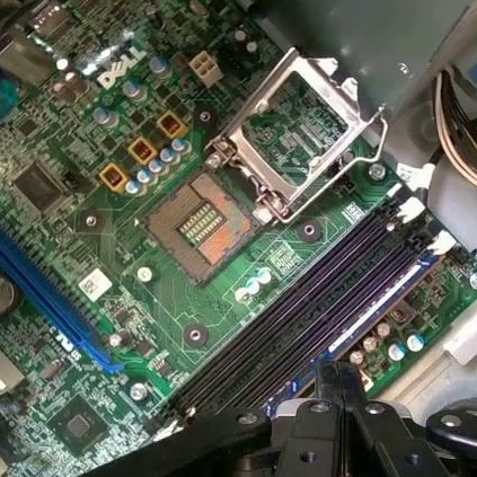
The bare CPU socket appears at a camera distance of 21 cm.
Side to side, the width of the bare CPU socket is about 4 cm.
